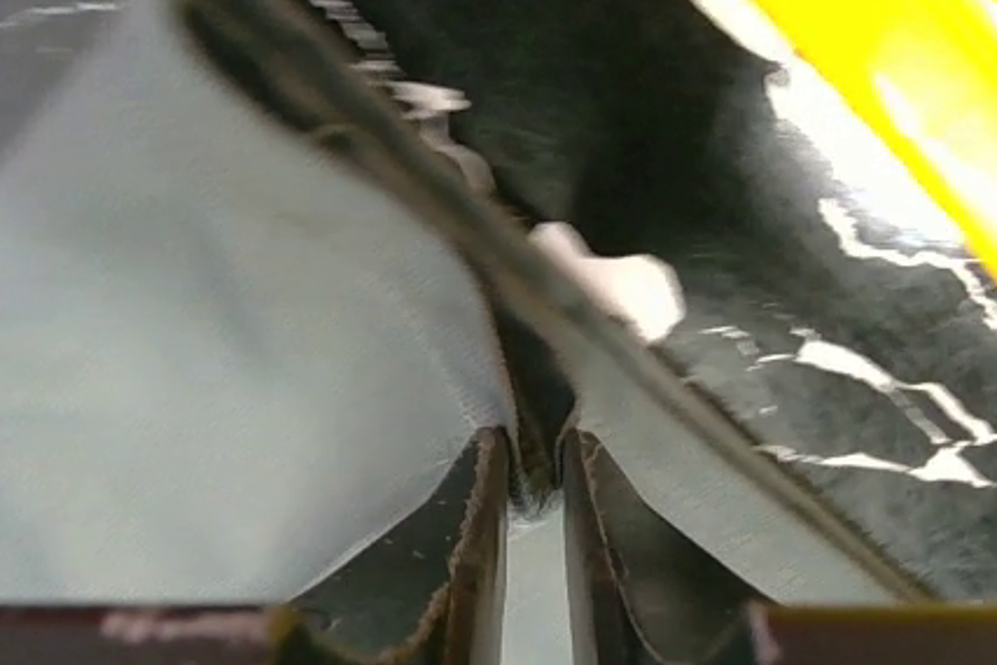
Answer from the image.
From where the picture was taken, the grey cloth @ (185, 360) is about 7.2 inches away.
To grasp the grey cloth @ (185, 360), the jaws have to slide left.
